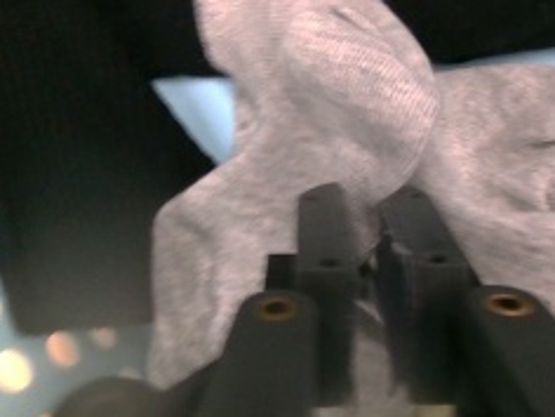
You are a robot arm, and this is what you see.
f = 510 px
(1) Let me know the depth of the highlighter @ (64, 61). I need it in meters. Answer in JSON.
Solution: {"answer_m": null}
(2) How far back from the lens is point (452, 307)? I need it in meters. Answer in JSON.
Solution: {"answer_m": 0.074}
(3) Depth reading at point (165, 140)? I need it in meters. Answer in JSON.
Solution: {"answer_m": 0.144}
